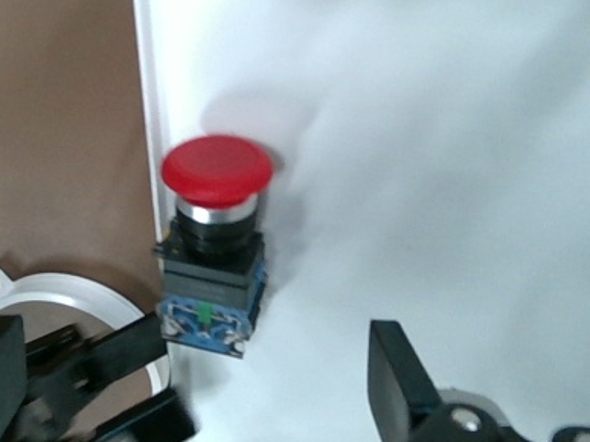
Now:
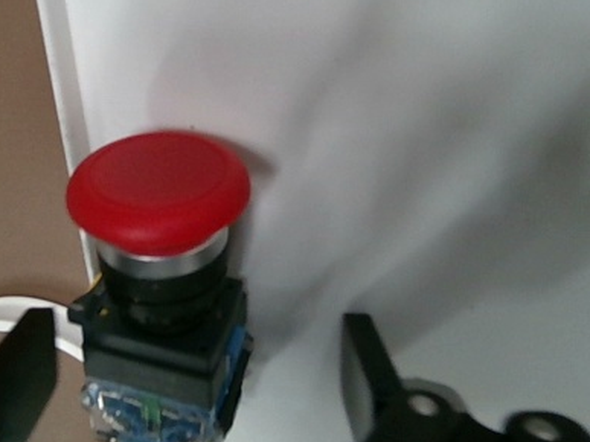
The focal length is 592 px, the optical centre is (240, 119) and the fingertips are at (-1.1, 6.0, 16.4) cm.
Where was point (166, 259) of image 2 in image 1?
[222, 211]
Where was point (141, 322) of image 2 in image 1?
[203, 253]
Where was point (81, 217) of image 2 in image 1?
[170, 181]
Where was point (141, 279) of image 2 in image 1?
[206, 224]
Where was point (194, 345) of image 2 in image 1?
[236, 268]
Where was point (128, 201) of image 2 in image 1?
[200, 173]
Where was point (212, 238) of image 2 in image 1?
[250, 199]
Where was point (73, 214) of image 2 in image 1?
[165, 179]
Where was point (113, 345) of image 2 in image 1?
[182, 270]
